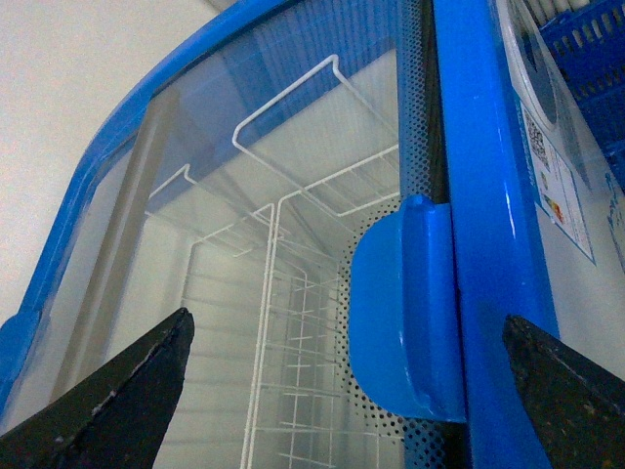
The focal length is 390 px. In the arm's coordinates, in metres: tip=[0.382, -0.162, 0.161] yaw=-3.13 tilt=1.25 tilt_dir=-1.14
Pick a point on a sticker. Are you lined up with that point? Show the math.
Sticker: at (562, 186)
Spot straight below the gripper: (431, 349)
Error right in the picture ≈ 0.033 m
Error up in the picture ≈ 0.099 m
Picture right, in the arm's axes = (cos(yaw), sin(yaw)) = (cos(-3.13), sin(-3.13)) = (-1.000, -0.012)
Picture up, in the arm's axes = (-sin(yaw), cos(yaw)) = (0.012, -1.000)
Move = error right × picture right + error up × picture up = 0.033 × (-1.000, -0.012) + 0.099 × (0.012, -1.000) = (-0.032, -0.099) m
New position = tip + move = (0.382, -0.162) + (-0.032, -0.099) = (0.350, -0.261) m
Distance to move = √((-0.032)² + (-0.099)²) = 0.104 m
Lined up (within 0.02 m)? 0.104 ≥ 0.02, so no
